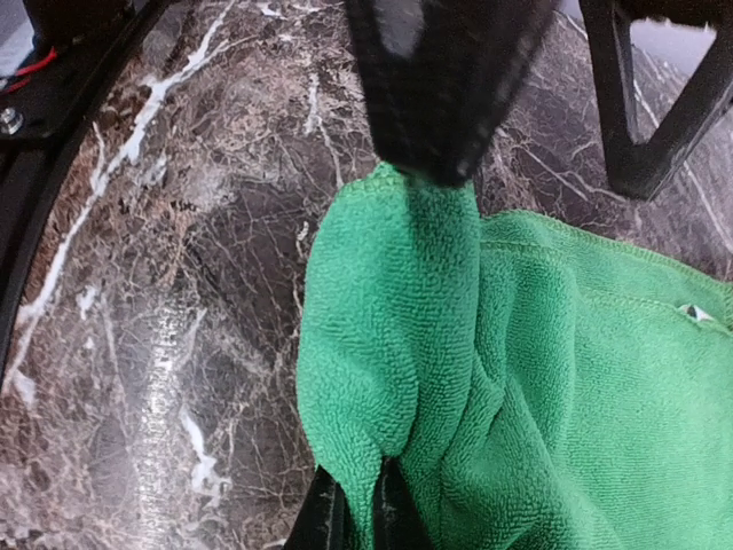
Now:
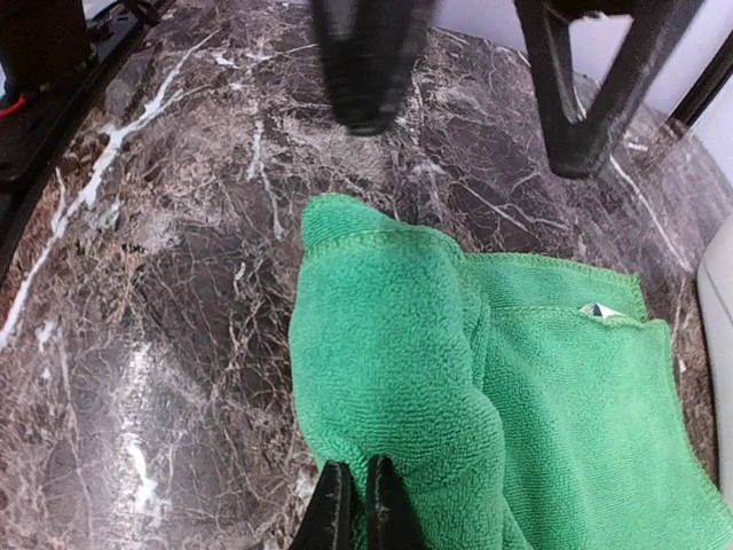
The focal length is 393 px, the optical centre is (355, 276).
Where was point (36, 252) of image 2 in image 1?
[74, 212]
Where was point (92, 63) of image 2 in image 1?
[128, 14]
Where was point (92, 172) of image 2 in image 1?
[133, 126]
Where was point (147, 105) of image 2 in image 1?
[190, 57]
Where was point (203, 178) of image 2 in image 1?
[257, 131]
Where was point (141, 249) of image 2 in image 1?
[192, 206]
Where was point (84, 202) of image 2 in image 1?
[126, 157]
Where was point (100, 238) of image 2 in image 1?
[146, 196]
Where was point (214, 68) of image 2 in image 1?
[260, 18]
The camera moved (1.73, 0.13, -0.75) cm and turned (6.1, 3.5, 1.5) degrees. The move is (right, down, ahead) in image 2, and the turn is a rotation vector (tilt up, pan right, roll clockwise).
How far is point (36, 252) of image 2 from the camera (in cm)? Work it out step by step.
In image 1: (74, 212)
Lens distortion: too large to triangulate
Estimated depth ≈ 13.5 cm
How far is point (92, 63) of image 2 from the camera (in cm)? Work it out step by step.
In image 1: (128, 14)
Lens distortion: too large to triangulate
Estimated depth ≈ 19.2 cm
